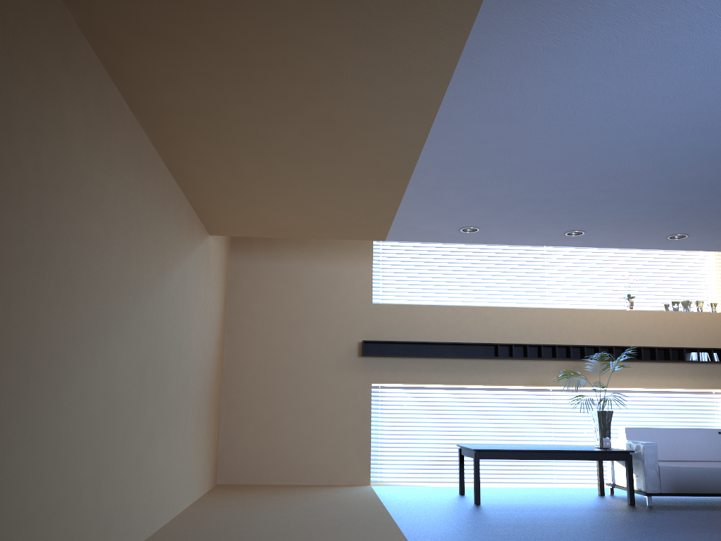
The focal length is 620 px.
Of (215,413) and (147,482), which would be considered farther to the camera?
(215,413)

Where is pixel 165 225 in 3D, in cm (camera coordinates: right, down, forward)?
(-166, -52, 532)

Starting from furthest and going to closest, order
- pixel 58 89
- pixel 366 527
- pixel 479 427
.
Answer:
1. pixel 479 427
2. pixel 366 527
3. pixel 58 89

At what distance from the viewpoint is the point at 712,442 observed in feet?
26.4

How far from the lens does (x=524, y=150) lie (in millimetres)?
4835

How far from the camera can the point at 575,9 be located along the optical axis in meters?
3.13

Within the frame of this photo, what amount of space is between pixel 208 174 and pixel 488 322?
512 cm

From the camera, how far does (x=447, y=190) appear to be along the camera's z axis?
5752mm

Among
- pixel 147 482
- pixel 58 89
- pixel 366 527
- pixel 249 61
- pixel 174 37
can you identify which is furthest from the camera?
pixel 366 527

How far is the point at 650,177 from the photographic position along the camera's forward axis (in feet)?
17.5

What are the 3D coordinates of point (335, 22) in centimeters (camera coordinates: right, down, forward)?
(-13, -138, 326)

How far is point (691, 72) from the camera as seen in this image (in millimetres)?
3693

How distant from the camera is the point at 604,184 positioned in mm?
5550

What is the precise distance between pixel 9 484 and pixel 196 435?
4.31 m

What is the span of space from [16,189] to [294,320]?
20.8ft

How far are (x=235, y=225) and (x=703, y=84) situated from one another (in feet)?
15.6

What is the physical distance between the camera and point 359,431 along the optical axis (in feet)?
28.6

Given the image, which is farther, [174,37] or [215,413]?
[215,413]

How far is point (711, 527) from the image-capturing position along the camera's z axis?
19.0 ft

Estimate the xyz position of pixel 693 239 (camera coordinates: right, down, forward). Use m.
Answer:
(3.89, -0.55, 7.28)

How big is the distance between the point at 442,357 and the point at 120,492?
538cm

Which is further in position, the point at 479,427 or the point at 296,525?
the point at 479,427

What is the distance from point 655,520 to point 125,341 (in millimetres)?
5266
